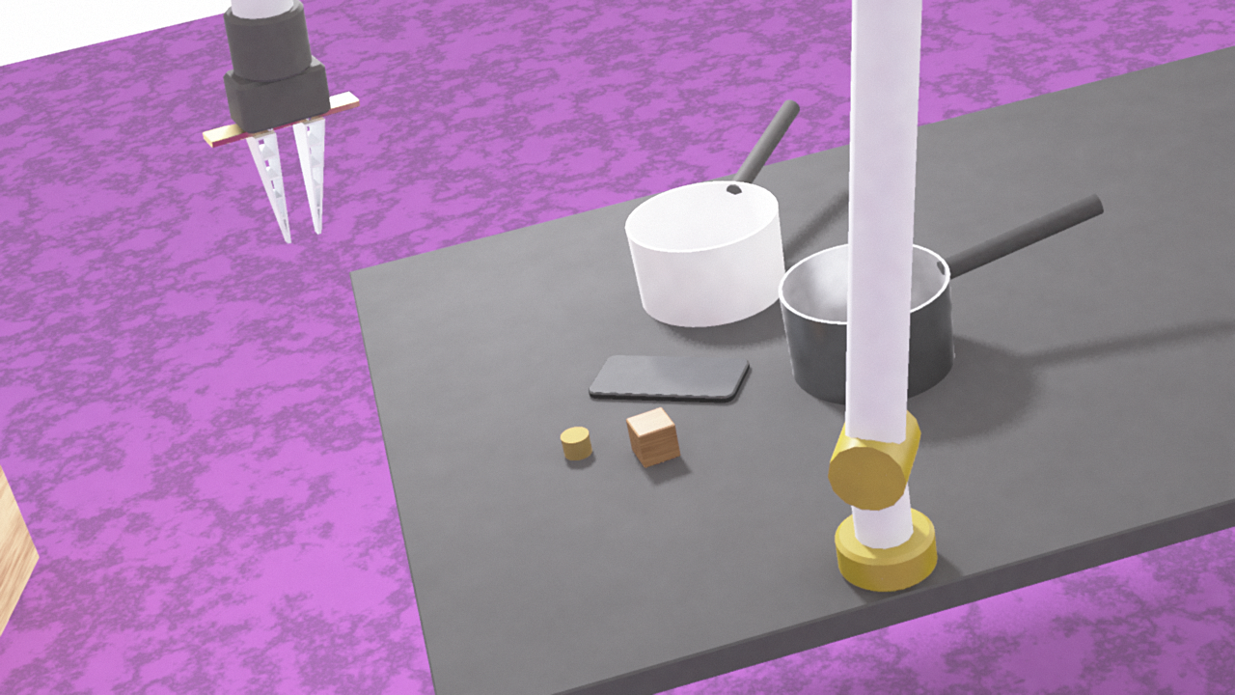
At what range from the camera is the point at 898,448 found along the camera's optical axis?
1.401 m

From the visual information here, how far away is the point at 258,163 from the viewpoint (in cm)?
145.5

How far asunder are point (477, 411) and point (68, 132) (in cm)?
376.7

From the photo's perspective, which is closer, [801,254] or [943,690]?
[801,254]

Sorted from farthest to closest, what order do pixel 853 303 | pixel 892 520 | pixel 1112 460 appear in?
pixel 1112 460
pixel 892 520
pixel 853 303

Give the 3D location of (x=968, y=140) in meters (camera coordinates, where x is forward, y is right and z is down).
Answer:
(2.200, 0.445, -0.262)

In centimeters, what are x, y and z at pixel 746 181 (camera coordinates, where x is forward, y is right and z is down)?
(199.0, 14.8, -19.0)

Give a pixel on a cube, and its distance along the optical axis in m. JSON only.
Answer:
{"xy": [653, 437], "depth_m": 1.668}

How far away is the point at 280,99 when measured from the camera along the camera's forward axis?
1.413m

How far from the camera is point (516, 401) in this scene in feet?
6.016

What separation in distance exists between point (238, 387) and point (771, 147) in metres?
1.897

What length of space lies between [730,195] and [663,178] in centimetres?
219.6

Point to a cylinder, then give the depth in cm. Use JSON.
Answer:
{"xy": [576, 443], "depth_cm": 170.4}

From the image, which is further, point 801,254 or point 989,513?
point 801,254

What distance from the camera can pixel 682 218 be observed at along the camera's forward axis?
201.2 centimetres

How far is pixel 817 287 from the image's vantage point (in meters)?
1.812

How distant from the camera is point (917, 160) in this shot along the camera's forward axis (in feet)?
7.133

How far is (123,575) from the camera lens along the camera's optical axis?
10.156 ft

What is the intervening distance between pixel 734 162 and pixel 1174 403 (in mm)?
2619
